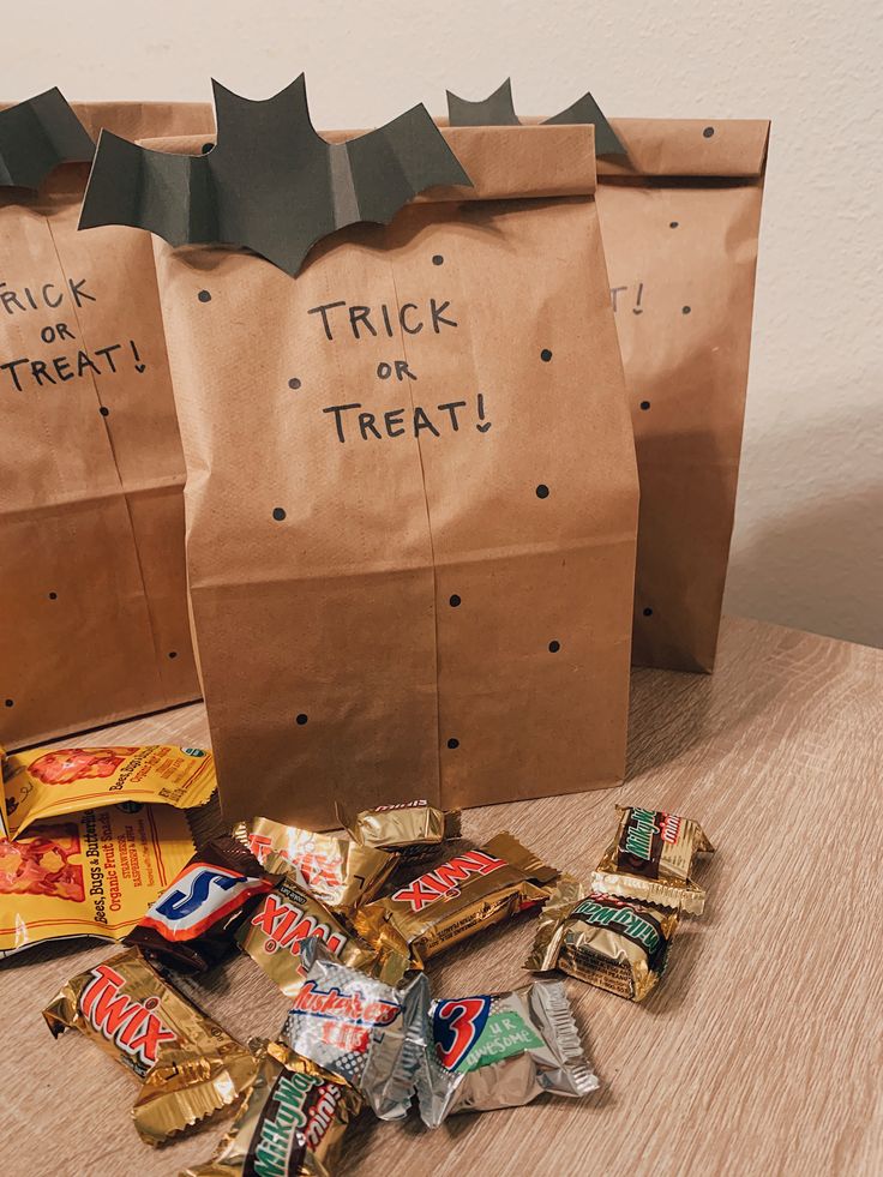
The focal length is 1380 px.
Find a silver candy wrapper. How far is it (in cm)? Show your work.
Location: (359, 1030)
Edges: (301, 946), (412, 1097)
Span in the image = sqrt((412 - 301)^2 + (1097 - 946)^2) = 187 px
Physical span ≈ 4.7 cm
Depth = focal length * physical span / span in the image = 1380 * 4.7 / 187 = 34.7 cm
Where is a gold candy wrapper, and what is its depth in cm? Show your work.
Location: (154, 1043)
Edges: (77, 976), (226, 1105)
Span in the image = sqrt((226 - 77)^2 + (1105 - 976)^2) = 197 px
Physical span ≈ 5.2 cm
Depth = focal length * physical span / span in the image = 1380 * 5.2 / 197 = 36.4 cm
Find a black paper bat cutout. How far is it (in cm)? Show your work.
Location: (270, 179)
Edges: (86, 197), (457, 161)
Span in the image = sqrt((457 - 86)^2 + (197 - 161)^2) = 373 px
Physical span ≈ 11.1 cm
Depth = focal length * physical span / span in the image = 1380 * 11.1 / 373 = 41.1 cm
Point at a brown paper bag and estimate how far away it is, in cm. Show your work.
Location: (414, 493)
Edges: (385, 800), (433, 128)
Span in the image = sqrt((433 - 385)^2 + (800 - 128)^2) = 674 px
Physical span ≈ 21.0 cm
Depth = focal length * physical span / span in the image = 1380 * 21.0 / 674 = 43.0 cm
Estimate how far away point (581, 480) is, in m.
0.436
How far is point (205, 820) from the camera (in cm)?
45.3
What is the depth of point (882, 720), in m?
0.496
